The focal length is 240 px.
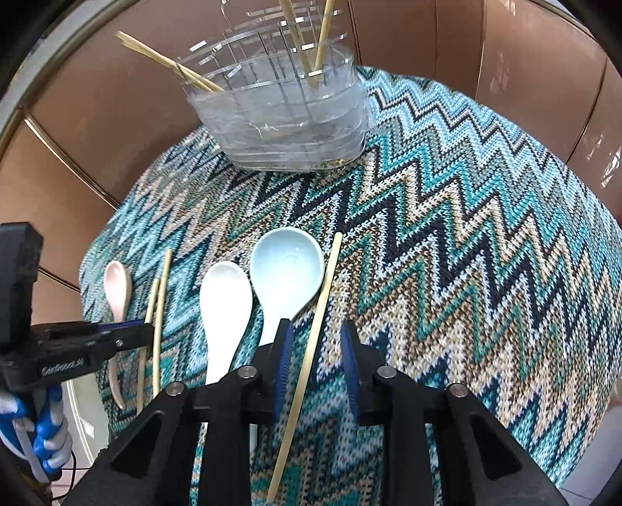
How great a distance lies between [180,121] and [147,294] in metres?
0.291

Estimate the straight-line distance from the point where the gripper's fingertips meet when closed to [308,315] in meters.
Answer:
0.022

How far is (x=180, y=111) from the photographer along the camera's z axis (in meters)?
0.281

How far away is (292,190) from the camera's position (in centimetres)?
19.6

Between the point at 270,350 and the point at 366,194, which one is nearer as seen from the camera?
the point at 270,350

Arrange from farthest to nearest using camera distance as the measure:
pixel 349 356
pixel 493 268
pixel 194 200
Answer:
pixel 194 200 > pixel 493 268 > pixel 349 356

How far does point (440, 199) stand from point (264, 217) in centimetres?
14.2

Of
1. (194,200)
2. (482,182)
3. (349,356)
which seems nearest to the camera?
(349,356)

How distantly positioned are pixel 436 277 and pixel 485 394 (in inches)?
3.33

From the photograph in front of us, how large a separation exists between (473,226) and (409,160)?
0.080 metres

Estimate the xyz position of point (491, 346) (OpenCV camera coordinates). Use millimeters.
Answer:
(110, 51, 114)

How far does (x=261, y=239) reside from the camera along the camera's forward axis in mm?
152

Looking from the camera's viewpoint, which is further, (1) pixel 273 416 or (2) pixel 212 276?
(2) pixel 212 276

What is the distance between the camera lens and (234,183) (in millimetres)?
217

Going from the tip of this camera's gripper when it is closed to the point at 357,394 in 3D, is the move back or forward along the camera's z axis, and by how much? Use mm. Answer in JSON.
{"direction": "back", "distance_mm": 59}

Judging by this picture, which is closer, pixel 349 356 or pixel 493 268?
pixel 349 356

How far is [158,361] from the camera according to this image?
0.506 ft

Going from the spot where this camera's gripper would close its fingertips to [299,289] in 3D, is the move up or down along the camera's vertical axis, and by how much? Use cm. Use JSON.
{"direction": "up", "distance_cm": 2.2}

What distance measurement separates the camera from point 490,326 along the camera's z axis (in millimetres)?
120

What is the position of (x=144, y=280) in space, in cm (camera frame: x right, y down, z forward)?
(-17.1, 1.5, 19.4)

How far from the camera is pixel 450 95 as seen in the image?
215 mm

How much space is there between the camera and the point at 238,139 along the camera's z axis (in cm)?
17.6

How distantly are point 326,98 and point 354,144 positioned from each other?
0.171ft

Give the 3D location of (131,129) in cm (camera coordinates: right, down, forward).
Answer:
(-29.2, -21.3, 24.7)

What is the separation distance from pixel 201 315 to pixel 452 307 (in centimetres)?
17.0

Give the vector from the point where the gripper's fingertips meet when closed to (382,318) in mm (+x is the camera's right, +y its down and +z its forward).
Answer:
(39, -4, 11)

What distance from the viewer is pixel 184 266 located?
188mm
